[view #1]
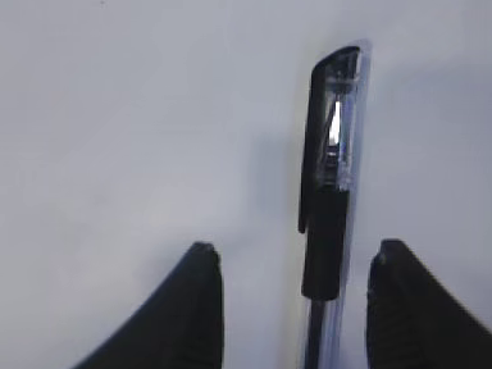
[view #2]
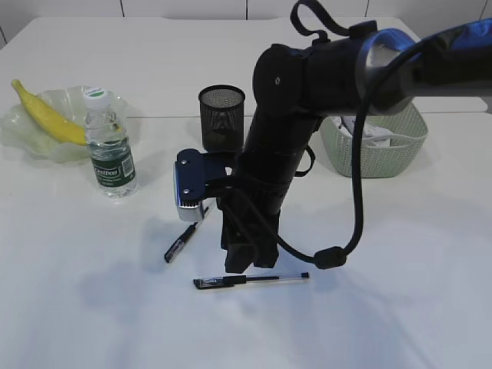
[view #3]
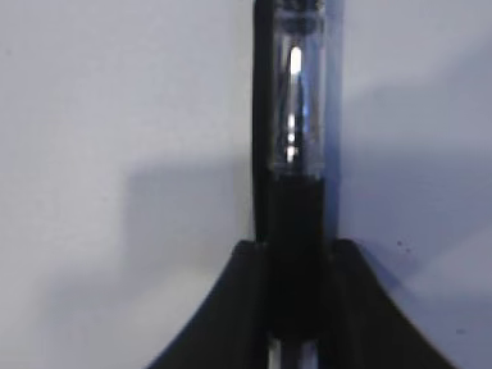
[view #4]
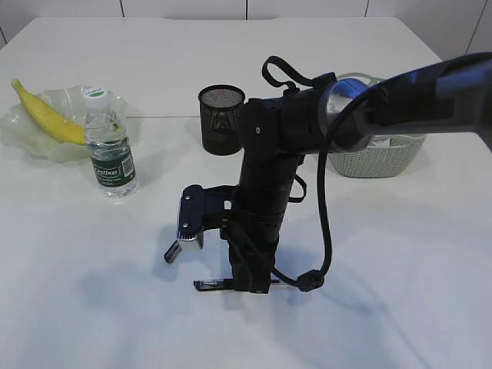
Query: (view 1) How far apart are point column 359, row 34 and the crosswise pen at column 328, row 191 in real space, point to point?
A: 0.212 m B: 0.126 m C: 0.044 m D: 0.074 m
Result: C
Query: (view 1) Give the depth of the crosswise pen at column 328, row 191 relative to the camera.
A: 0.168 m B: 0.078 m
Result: A
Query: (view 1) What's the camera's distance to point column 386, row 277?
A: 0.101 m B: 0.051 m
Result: A
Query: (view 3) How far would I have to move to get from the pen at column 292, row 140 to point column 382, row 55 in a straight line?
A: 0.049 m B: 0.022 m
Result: B
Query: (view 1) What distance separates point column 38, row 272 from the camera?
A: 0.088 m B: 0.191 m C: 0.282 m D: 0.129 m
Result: B
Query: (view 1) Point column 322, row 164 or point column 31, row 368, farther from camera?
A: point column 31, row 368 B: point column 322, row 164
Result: A
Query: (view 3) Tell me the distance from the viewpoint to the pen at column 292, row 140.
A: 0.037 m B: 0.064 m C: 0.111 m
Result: C
